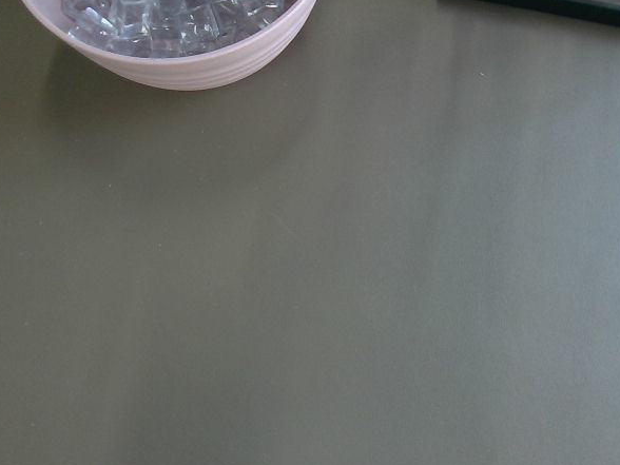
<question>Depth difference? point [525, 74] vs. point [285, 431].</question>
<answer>51 millimetres</answer>
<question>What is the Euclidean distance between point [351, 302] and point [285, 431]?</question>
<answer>93 millimetres</answer>
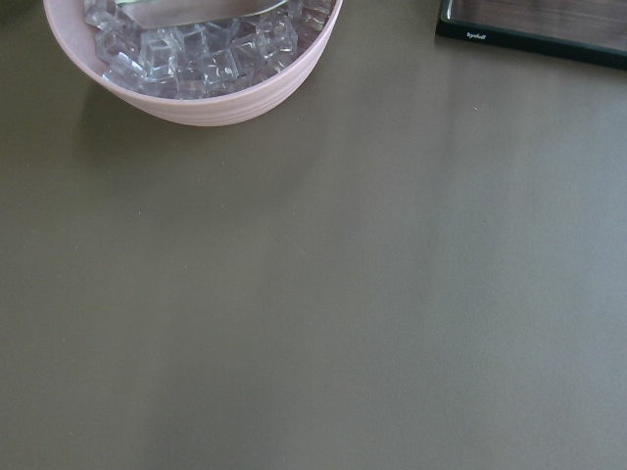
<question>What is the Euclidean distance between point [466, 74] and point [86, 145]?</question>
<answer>320 millimetres</answer>
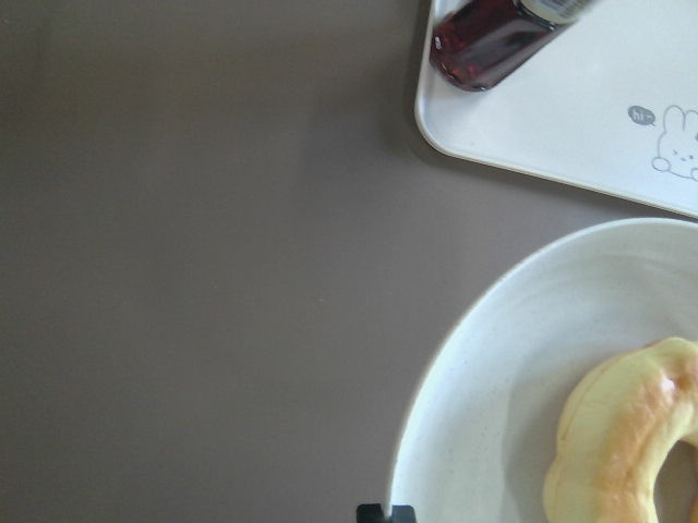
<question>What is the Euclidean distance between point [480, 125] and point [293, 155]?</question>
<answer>145 millimetres</answer>
